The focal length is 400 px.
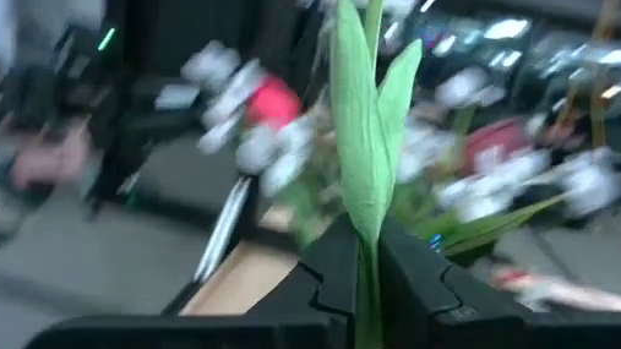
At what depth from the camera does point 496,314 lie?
0.186 ft

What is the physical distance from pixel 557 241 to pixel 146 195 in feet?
11.623

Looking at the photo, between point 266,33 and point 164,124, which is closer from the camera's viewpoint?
point 266,33

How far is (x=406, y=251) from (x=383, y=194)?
0.078 ft

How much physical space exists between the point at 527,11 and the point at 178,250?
349.6cm

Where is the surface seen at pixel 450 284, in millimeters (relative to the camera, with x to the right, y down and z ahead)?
(24, 19, 67)

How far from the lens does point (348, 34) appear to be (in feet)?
0.348

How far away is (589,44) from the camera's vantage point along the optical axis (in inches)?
122.05

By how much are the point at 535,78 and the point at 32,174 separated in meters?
3.648

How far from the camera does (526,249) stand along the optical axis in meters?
2.975

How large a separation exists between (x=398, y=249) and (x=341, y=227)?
18mm

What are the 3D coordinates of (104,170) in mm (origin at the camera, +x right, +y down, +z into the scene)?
(-347, -7, 696)

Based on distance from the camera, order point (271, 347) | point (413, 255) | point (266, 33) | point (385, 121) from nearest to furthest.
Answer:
point (271, 347)
point (413, 255)
point (385, 121)
point (266, 33)

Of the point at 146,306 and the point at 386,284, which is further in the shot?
the point at 146,306

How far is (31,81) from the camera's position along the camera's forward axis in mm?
524

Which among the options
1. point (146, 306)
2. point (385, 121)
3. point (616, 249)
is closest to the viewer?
point (385, 121)

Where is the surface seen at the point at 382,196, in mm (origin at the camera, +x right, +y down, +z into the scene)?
(19, 6, 102)

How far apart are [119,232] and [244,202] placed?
193mm

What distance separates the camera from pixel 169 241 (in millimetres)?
630

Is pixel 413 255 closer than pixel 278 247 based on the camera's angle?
Yes

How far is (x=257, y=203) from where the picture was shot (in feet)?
2.164

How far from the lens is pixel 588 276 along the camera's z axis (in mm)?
2766

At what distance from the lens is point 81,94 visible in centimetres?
57.0
